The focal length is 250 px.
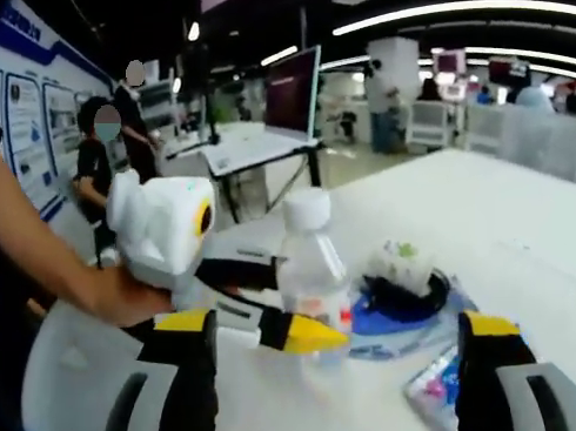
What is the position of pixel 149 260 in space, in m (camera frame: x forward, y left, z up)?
(0.144, 0.092, -0.029)

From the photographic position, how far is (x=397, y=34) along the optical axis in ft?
13.309

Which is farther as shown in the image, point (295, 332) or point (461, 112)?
point (461, 112)

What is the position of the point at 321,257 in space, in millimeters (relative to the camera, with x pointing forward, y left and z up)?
(166, -22, -29)

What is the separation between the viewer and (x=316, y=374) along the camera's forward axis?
24.0cm

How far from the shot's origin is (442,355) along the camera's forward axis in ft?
0.692

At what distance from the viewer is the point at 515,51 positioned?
2.590 meters

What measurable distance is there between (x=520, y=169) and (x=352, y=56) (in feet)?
17.500

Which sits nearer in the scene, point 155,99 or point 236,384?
point 236,384

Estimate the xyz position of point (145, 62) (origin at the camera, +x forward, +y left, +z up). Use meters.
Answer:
(3.184, 2.618, 2.512)

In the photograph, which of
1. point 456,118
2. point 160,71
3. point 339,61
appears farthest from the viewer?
point 339,61

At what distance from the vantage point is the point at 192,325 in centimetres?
9.2

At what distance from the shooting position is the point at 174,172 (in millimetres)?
1682

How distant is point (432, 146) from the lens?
7.749 feet

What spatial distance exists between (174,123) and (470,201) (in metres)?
4.569

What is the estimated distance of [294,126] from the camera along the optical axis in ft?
2.109

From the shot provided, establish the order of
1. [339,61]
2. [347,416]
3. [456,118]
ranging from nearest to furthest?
[347,416] < [456,118] < [339,61]

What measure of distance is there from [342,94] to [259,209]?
388.7 cm

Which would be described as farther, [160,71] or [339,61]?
[339,61]

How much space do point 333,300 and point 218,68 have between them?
6.041 meters

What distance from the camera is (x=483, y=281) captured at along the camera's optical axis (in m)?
0.284

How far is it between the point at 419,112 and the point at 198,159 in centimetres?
231.4

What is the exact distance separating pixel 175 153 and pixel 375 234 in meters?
1.519
